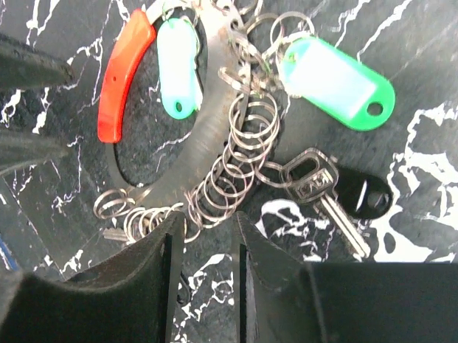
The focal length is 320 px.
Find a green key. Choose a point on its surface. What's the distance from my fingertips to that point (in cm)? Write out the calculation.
Where the fingertips would meet: at (205, 218), depth ≈ 14.9 cm
Green key: at (324, 77), depth ≈ 13.0 cm
Ahead = object depth − fingertip depth = 13.0 − 14.9 = -1.9 cm
Right of the fingertips ≈ 5.0 cm
Down from the fingertips ≈ -5.9 cm
Distance = √(ahead² + right² + down²) = √((-1.9)² + 5.0² + (-5.9)²) = 8.0 cm
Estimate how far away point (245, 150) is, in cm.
16.1
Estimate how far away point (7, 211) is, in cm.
30.1
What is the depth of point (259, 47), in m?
0.145
